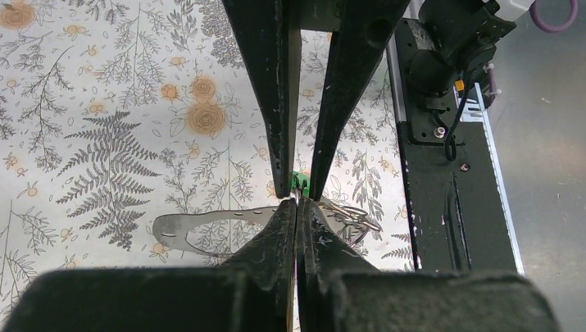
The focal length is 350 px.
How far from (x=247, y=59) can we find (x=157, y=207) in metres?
0.296

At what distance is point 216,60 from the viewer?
1.468ft

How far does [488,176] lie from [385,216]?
150 mm

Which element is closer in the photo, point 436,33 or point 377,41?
point 377,41

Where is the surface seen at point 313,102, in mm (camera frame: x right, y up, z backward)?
(26, 80, -443)

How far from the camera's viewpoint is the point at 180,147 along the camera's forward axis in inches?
15.71

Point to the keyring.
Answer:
(352, 213)

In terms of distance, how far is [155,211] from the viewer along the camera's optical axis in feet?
1.214

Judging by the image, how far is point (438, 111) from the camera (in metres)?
0.443

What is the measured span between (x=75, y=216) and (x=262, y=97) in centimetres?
32.1

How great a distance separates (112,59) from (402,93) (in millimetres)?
366

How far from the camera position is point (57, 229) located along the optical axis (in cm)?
35.2

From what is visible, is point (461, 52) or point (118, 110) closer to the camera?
point (461, 52)

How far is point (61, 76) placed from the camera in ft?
1.354

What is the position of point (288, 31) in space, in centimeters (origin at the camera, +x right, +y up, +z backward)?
(-0.1, 4.3, -11.1)

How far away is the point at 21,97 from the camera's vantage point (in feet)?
1.304

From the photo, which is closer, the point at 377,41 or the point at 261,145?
the point at 377,41

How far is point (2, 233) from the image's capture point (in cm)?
34.5
